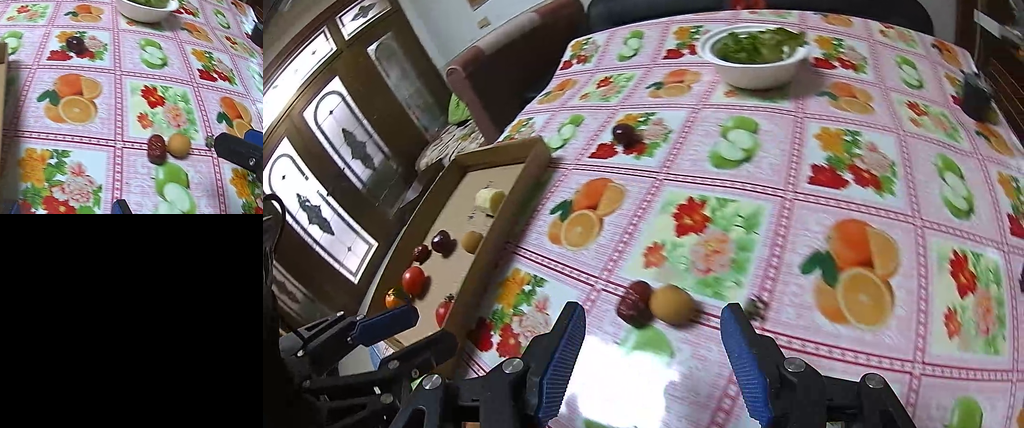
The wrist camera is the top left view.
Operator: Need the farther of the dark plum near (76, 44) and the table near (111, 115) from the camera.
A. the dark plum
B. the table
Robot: A.
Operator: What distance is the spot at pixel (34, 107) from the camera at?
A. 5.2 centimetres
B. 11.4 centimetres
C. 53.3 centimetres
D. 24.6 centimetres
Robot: D.
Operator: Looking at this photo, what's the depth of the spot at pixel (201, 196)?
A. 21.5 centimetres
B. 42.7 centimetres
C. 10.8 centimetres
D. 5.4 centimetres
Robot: A.
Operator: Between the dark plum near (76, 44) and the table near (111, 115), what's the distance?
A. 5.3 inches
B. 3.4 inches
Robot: A.
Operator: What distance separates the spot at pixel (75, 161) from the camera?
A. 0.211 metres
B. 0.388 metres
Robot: A.
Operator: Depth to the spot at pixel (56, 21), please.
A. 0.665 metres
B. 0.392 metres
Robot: B.
